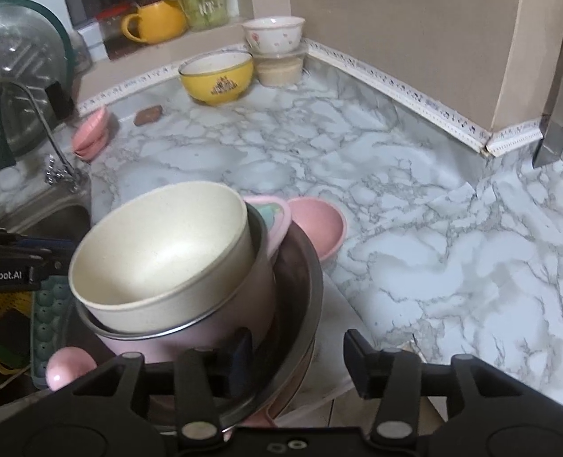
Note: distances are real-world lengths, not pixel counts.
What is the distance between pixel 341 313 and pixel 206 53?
1.819 ft

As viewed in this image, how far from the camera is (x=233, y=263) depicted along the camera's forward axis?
0.459 ft

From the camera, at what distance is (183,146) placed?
1.545 ft

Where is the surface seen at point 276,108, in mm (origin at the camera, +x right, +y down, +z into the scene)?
(-10, -199, 522)

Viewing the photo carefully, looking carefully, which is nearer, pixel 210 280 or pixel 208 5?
pixel 210 280

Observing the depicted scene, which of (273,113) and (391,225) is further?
(273,113)

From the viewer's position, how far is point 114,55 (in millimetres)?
514

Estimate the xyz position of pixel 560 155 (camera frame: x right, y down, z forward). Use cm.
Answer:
(45.4, -13.5, 39.0)

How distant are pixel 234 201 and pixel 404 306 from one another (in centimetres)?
17.4

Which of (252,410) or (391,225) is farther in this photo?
(391,225)

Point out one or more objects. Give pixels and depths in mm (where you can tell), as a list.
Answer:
- pink metal-rimmed pot [199, 334]: 131 mm
- wide steel dish [301, 294]
- pink bowl [319, 228]: 261 mm
- cream bowl [163, 263]: 192 mm

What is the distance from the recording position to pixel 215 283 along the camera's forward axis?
133 millimetres

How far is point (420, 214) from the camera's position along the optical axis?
1.093 feet

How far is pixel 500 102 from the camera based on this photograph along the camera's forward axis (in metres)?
0.281

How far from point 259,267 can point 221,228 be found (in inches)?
1.97

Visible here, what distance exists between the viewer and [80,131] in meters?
0.483

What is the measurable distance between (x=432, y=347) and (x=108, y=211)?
0.401 metres

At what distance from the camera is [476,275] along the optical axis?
0.898ft
